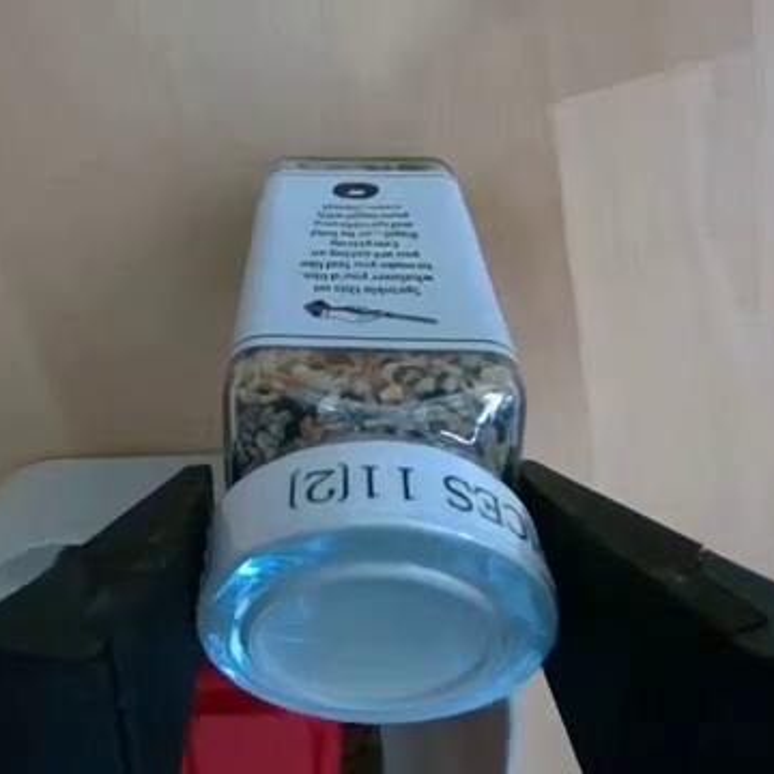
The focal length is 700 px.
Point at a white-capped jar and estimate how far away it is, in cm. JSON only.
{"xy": [379, 620], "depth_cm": 8.3}
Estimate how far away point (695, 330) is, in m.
0.184
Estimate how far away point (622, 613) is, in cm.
7.4
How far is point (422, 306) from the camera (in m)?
0.107
